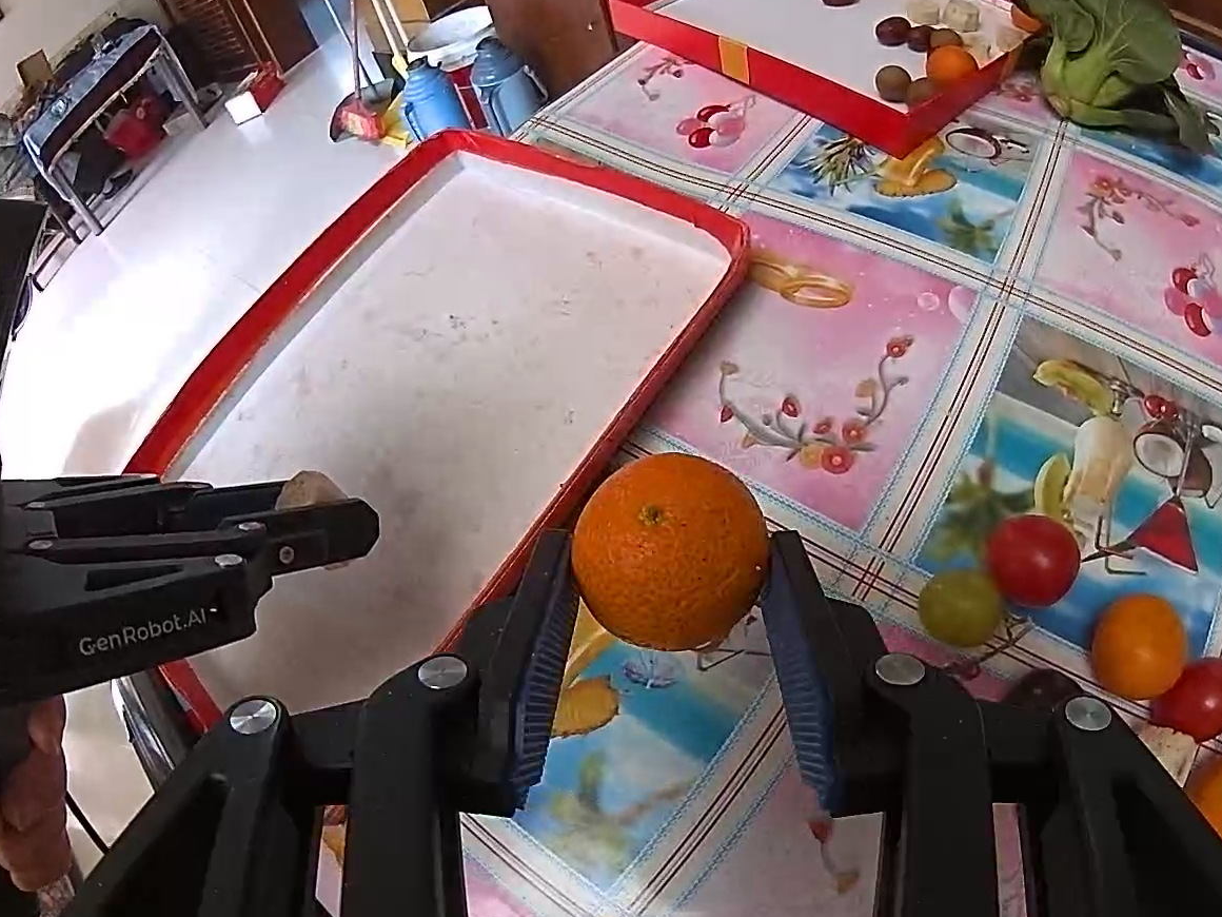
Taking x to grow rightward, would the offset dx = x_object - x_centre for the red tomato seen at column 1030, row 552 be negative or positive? positive
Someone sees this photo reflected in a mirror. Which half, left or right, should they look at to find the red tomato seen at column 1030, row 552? left
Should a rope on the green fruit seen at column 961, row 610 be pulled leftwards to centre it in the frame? yes
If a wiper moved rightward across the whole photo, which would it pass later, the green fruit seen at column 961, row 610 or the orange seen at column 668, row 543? the green fruit
